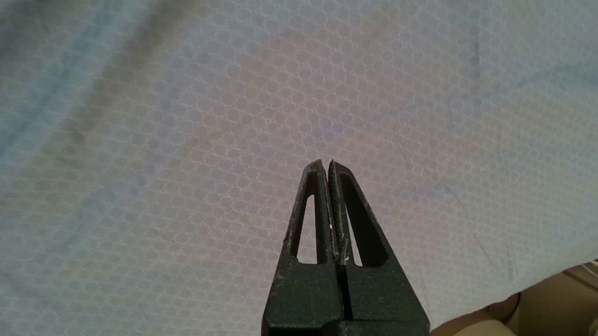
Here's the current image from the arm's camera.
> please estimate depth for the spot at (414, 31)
0.173 m from the camera.
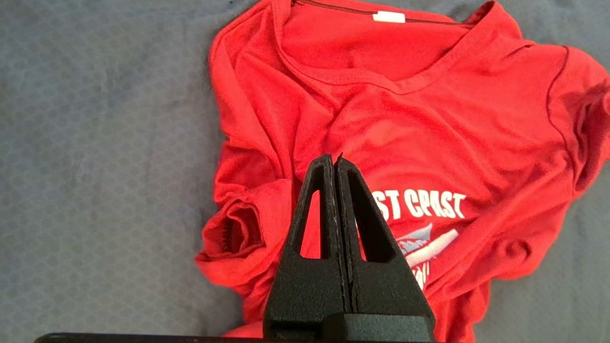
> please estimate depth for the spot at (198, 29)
0.215 m from the camera.
